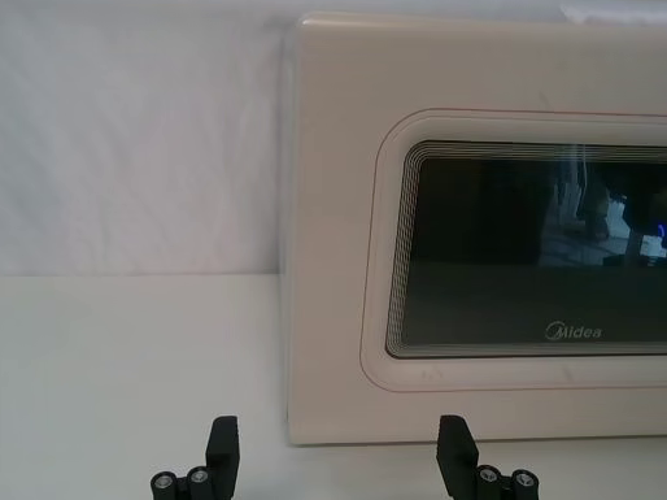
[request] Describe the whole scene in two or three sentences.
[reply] A beige Midea microwave with a dark window stands on a white surface, and its right side runs out of view. Behind it is a pale, slightly wrinkled backdrop. Two black gripper fingers stick up from the bottom edge, and the surface to the left of the microwave is empty.
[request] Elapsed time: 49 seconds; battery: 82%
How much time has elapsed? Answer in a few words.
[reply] 49 seconds
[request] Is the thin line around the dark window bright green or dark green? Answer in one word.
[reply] Red
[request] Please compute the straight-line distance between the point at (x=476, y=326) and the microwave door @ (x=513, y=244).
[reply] 52 millimeters
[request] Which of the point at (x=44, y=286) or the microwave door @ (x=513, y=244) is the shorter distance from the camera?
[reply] The microwave door @ (x=513, y=244)
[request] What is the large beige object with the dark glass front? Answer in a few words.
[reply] A Midea microwave oven
